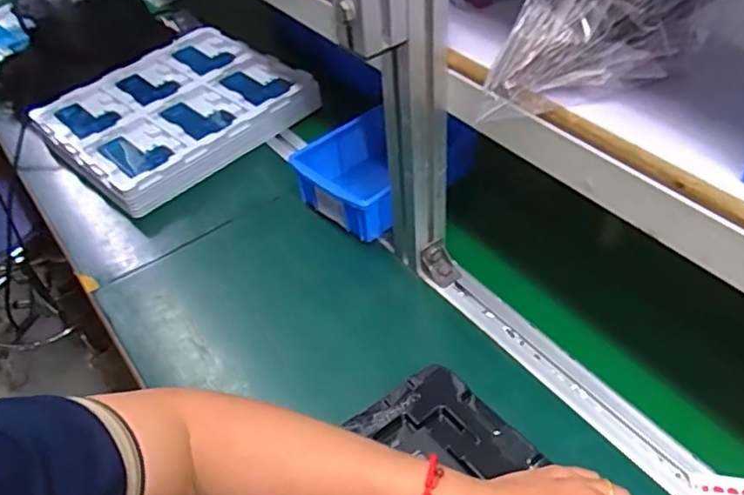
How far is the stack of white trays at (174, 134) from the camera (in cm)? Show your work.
Endpoints: (29, 118), (318, 92)
Real size ~ 42.4 cm
Apparent size = sqrt((318 - 29)**2 + (118 - 92)**2) = 290 px
Focal length ~ 600 px
Depth = focal length * real size / apparent size = 600 * 42.4 / 290 = 87.7 cm
